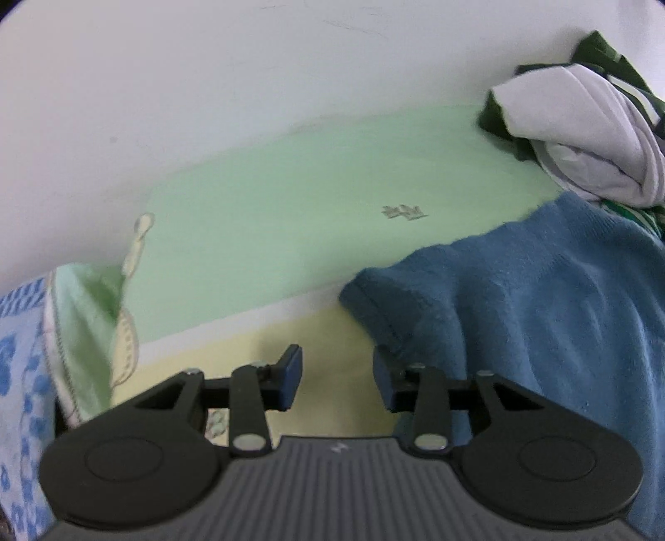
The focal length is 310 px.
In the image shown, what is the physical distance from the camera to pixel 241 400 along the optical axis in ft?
0.251

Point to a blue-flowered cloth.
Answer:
(21, 375)

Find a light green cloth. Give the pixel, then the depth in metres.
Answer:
(83,312), 0.265 metres

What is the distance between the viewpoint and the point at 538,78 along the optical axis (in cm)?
21.8

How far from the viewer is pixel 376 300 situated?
0.189 metres

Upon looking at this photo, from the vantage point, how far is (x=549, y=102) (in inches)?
8.62

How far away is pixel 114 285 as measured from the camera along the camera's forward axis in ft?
1.089

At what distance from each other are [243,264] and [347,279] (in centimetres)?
7.9

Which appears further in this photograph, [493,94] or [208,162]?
[208,162]

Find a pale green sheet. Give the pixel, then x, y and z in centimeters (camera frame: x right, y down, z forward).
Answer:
[312, 217], at (-2.4, -4.8, 25.0)

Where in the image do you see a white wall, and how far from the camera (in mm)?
[208, 83], 251 mm

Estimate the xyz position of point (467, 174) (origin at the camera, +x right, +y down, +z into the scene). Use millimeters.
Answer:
(124, -99, 277)

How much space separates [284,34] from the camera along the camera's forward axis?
0.235 meters

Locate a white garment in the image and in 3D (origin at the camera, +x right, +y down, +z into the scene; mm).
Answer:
(582, 137), at (241, -137, 216)

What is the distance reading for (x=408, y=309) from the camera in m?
0.177

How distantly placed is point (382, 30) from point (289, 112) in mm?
141

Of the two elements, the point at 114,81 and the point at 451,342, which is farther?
the point at 114,81

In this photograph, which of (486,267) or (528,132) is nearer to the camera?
(486,267)

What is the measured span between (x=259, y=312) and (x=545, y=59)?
0.504 meters

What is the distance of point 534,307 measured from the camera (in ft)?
0.568

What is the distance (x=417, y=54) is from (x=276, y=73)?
16.3 centimetres

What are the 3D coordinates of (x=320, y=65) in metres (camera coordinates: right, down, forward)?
(-0.022, -0.220, 0.272)

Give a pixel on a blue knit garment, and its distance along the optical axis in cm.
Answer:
[520,312], 17.2 cm
